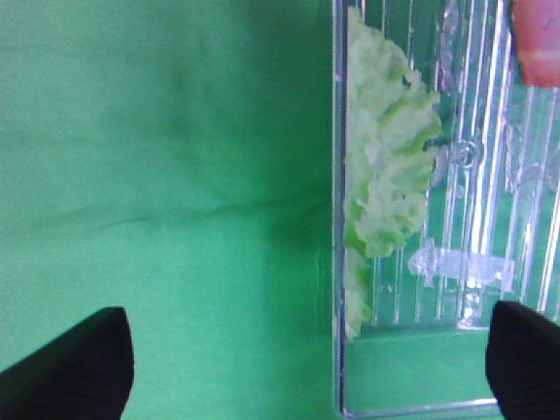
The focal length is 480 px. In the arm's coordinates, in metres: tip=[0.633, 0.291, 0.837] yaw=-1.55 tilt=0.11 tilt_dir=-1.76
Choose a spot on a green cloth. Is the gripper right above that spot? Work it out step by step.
Green cloth: at (165, 125)
Where the gripper would land: (280, 195)
Error right in the image ≈ -0.047 m
Error up in the image ≈ 0.031 m
Image right, in the arm's axes = (cos(yaw), sin(yaw)) = (cos(-1.55), sin(-1.55)) = (0.021, -1.000)
Image up, in the arm's axes = (-sin(yaw), cos(yaw)) = (1.000, 0.021)
Move = error right · image right + error up · image up = -0.047 · (0.021, -1.000) + 0.031 · (1.000, 0.021) = (0.030, 0.048) m
New position = tip + move = (0.633, 0.291) + (0.030, 0.048) = (0.663, 0.339) m
Distance to move = √(0.030² + 0.048²) = 0.057 m
Lined up (within 0.02 m)? 0.057 ≥ 0.02, so no
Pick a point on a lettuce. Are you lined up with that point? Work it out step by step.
Lettuce: at (394, 121)
Where the gripper would land: (280, 195)
Error right in the image ≈ 0.050 m
Error up in the image ≈ 0.034 m
Image right, in the arm's axes = (cos(yaw), sin(yaw)) = (cos(-1.55), sin(-1.55)) = (0.021, -1.000)
Image up, in the arm's axes = (-sin(yaw), cos(yaw)) = (1.000, 0.021)
Move = error right · image right + error up · image up = 0.050 · (0.021, -1.000) + 0.034 · (1.000, 0.021) = (0.035, -0.049) m
New position = tip + move = (0.633, 0.291) + (0.035, -0.049) = (0.668, 0.242) m
Distance to move = √(0.035² + (-0.049)²) = 0.060 m
Lined up (within 0.02 m)? 0.060 ≥ 0.02, so no
